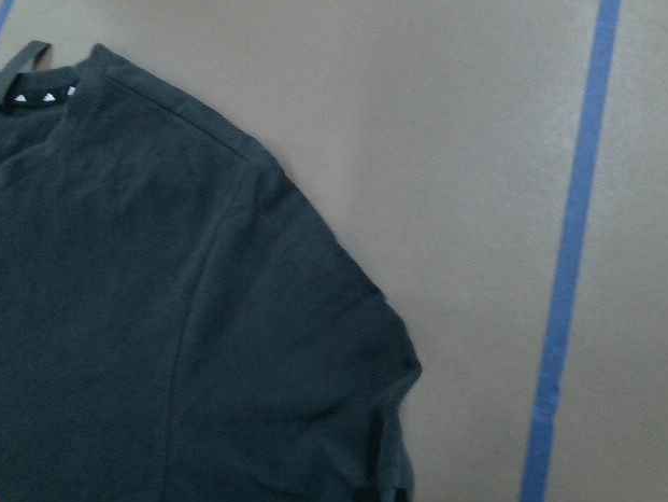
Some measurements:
the spot at pixel 48,343 distance to camera ... 27.4 cm
camera range to the spot at pixel 97,308 ... 26.9 cm
the spot at pixel 342,363 depth from viewpoint ... 24.2 cm
distance from camera to the spot at pixel 530,376 ... 22.6 cm
camera depth of the spot at pixel 102,445 ... 24.8 cm
measured depth of the spot at pixel 359,430 ... 23.2 cm
real distance the spot at pixel 102,445 to the spot at pixel 359,430 ... 12.8 cm
